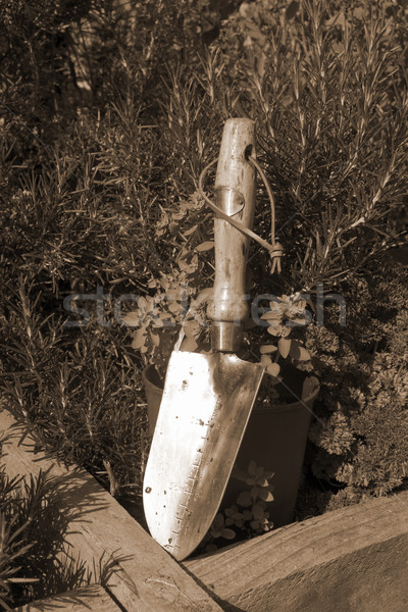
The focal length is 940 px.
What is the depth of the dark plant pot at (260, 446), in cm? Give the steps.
Edges: (144, 389), (318, 389)
Actual size ≈ 13.4 cm
Size in pixels = 318 - 144 = 174 px
Depth = focal length · actual size / size in pixels = 940 · 13.4 / 174 = 72.4 cm
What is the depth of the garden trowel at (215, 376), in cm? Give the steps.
Edges: (254, 124), (154, 540)
Actual size ≈ 30.6 cm
Size in pixels = √((254 - 154)² + (540 - 124)²) = 428 px
Depth = focal length · actual size / size in pixels = 940 · 30.6 / 428 = 67.2 cm
